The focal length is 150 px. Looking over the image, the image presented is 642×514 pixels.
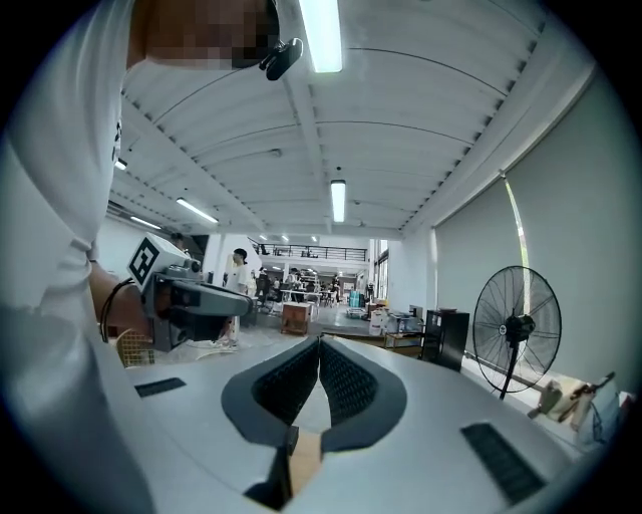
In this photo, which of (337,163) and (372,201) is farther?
(372,201)

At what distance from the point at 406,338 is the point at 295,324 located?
2632 millimetres

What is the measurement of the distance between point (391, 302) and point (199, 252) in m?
6.897

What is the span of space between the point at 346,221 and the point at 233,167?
274.3 cm

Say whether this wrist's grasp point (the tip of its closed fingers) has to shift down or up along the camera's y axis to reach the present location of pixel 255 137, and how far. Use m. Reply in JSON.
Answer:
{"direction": "up", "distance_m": 1.543}

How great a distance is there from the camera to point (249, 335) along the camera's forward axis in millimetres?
2938

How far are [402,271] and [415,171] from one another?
8.827 ft

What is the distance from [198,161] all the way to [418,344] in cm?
472.8

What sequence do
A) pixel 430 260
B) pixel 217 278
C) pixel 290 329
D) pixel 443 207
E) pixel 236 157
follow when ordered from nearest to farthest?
1. pixel 236 157
2. pixel 443 207
3. pixel 430 260
4. pixel 290 329
5. pixel 217 278

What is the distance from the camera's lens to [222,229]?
4.164 m

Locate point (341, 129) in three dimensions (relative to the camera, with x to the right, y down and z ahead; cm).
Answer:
(21.1, -144.5, 135.3)

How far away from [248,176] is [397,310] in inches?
182.72

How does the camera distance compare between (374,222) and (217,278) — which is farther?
(217,278)

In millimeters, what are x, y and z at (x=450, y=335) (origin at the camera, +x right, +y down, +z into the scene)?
(1502, 895, 1328)

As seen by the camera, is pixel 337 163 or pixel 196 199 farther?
pixel 196 199

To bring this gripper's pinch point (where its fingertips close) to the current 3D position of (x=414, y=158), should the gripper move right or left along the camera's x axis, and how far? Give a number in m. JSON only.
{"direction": "right", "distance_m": 1.220}

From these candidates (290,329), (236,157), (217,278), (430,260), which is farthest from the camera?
(217,278)

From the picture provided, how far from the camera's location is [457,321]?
1343 mm

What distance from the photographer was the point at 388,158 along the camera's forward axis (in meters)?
1.673

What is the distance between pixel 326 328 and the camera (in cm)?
369.6

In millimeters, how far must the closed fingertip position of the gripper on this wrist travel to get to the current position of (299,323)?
3817

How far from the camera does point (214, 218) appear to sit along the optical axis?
3.052m

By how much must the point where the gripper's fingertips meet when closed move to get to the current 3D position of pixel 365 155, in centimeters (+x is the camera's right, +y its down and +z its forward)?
(56.7, -140.9, 158.1)

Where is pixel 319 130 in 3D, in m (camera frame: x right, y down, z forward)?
(-0.034, -1.455, 1.384)

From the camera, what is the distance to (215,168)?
6.215 ft

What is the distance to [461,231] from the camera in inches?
72.26

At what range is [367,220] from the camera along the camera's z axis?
3.552 meters
